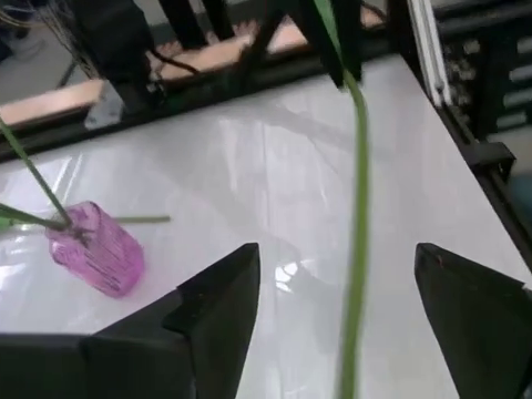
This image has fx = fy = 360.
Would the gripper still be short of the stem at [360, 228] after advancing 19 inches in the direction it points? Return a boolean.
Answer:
False
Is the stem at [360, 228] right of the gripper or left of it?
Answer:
Right
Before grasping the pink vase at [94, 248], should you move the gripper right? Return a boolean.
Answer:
False
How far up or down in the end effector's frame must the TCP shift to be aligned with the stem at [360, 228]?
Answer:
3.0 inches down
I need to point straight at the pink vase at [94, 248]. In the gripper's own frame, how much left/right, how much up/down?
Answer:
7.5 inches left and 3.3 inches down
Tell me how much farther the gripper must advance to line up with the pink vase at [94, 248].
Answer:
6.9 inches
